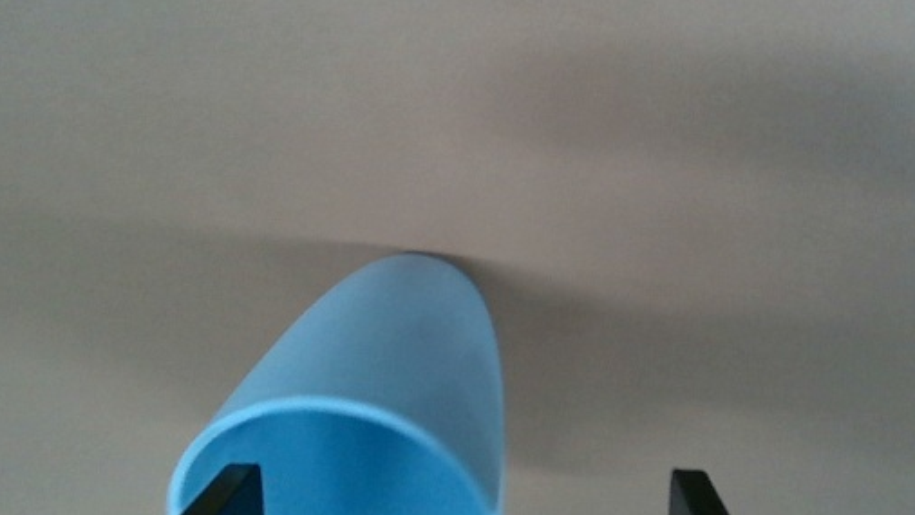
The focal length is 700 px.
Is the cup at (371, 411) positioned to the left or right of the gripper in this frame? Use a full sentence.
For alignment with the cup at (371, 411), the direction of travel is left.
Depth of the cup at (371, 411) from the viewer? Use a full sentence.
Measured from the camera, the cup at (371, 411) is 148 mm away.
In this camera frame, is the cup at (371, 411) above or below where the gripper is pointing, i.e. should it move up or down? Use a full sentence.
In this camera frame, the fingers aim at the cup at (371, 411) once they move up.
